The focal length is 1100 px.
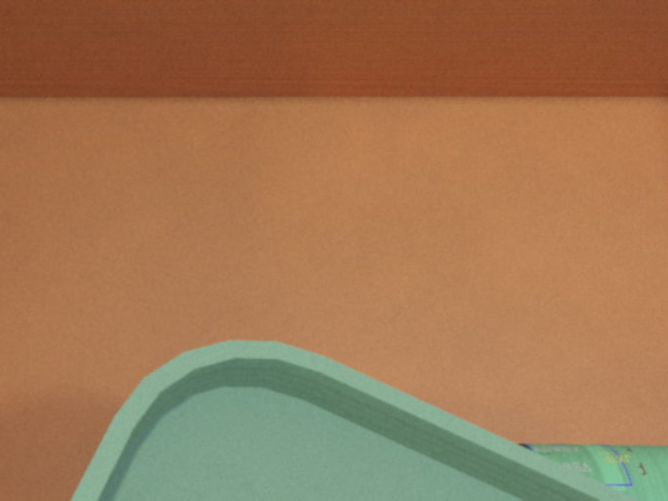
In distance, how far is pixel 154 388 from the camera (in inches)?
11.80

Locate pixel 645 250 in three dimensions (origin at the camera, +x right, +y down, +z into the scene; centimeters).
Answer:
(13.5, 0.0, 48.1)

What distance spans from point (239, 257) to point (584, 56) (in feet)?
0.578

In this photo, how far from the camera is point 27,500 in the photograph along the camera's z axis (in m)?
0.425

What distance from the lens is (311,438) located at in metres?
0.326

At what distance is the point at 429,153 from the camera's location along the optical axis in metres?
0.501

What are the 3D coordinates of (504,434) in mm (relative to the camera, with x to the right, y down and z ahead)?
(68, 74, 442)

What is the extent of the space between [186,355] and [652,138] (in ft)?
0.932

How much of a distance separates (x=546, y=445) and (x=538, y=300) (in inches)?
4.44

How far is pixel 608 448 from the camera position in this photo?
367mm

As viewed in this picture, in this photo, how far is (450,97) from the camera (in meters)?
0.514

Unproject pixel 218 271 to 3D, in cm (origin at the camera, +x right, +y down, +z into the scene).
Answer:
(-5.0, 0.9, 47.1)

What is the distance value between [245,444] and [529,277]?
19.6cm

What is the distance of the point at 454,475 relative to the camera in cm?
33.4

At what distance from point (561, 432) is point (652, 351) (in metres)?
0.054

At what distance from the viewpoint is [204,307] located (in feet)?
1.521

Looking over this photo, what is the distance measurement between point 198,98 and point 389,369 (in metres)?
0.158

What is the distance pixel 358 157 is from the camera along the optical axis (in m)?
0.499
